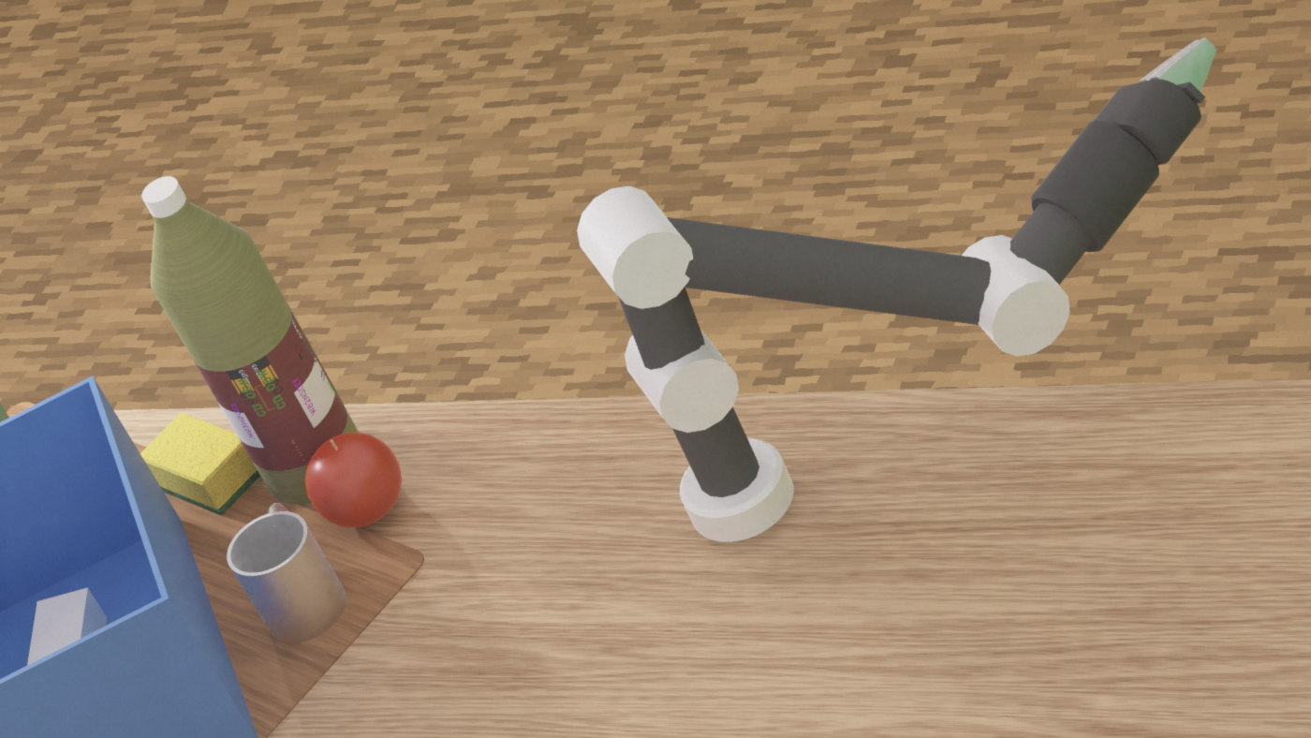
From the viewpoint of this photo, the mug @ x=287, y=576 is 9.3 ft away.
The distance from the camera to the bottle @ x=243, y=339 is 9.5 ft.
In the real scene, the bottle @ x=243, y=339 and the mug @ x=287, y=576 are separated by 0.6 ft, point to point.
